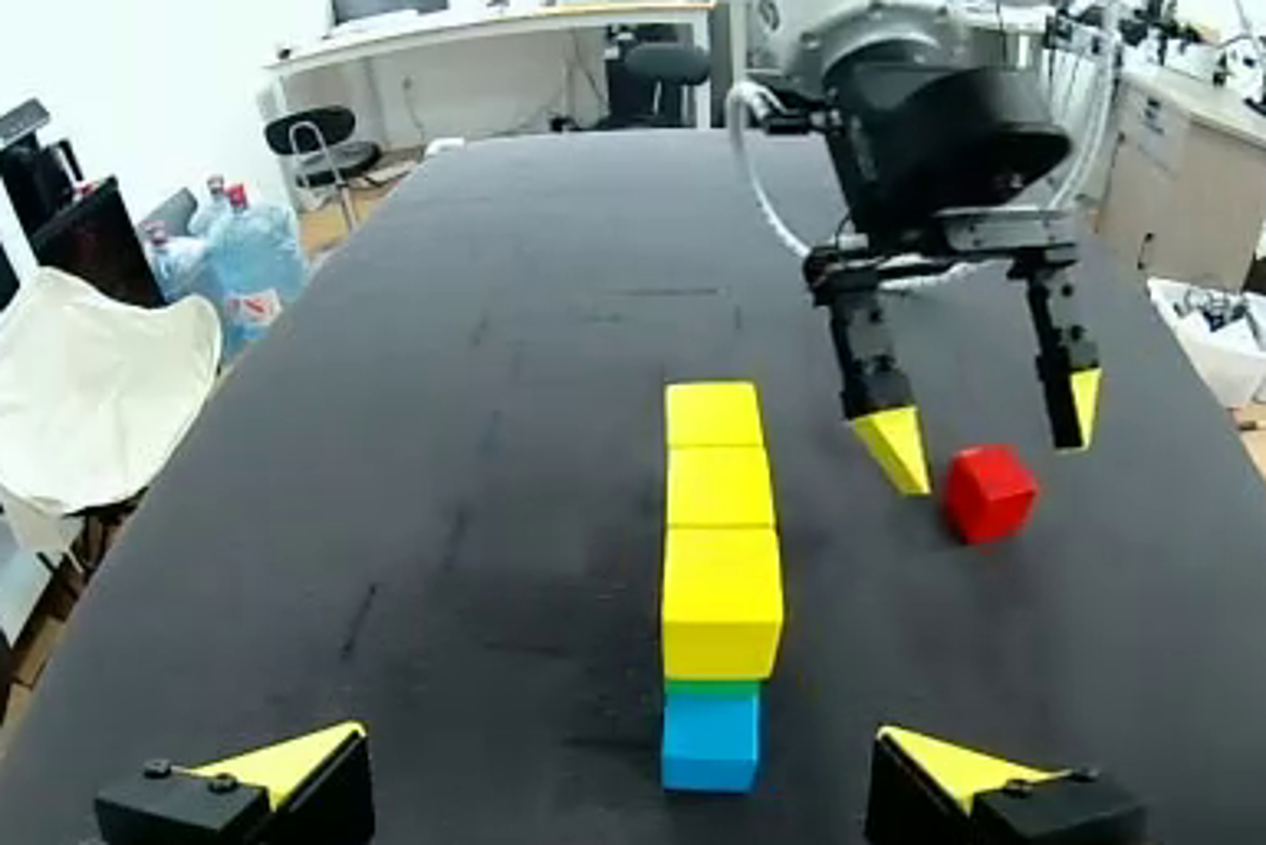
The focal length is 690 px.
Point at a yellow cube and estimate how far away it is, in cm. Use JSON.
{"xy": [721, 616], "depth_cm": 17.1}
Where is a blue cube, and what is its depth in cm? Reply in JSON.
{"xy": [711, 724], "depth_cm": 20.8}
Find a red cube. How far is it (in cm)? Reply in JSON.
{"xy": [991, 488], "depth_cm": 26.6}
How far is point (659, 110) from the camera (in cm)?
211.5
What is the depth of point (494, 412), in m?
0.37
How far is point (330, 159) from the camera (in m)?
1.95
